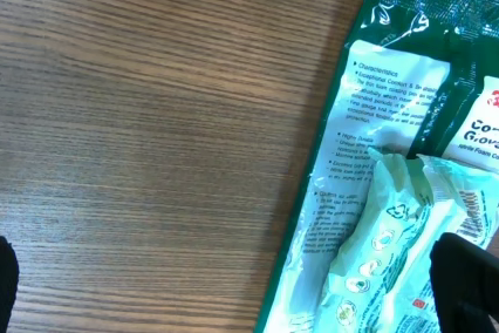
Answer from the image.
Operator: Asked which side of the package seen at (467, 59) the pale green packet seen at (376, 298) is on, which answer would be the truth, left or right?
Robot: left
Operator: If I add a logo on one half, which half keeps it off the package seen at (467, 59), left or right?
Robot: left
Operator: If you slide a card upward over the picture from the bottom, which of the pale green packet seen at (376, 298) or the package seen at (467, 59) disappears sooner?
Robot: the pale green packet
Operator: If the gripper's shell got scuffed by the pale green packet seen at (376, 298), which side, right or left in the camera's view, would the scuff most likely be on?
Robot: right
